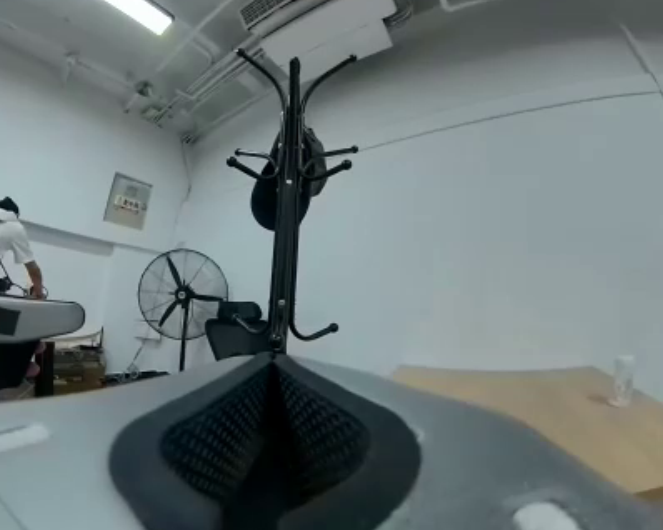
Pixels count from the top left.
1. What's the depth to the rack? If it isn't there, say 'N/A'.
about 0.48 metres
